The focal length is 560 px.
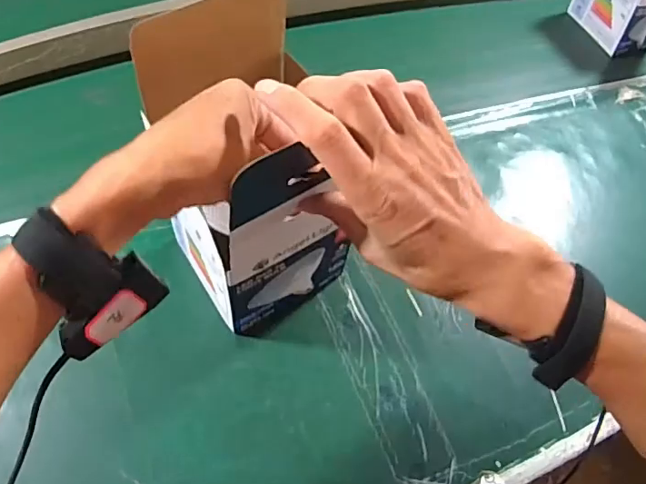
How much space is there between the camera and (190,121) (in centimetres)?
28.9

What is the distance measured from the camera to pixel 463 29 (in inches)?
31.43

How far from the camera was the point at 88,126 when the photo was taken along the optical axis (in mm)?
623

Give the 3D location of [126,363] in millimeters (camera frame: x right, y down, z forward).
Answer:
(-180, 116, 490)

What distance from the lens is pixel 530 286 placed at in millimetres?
307

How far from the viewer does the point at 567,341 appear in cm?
30.2

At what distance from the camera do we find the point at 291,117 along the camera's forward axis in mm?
286

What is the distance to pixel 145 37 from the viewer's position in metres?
0.340

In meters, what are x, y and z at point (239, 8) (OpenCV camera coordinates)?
(-0.054, -0.162, 0.362)

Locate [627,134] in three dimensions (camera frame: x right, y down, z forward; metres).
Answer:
(0.451, -0.146, 0.719)

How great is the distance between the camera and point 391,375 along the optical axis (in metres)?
0.513

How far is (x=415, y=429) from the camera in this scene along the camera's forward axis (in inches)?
19.29
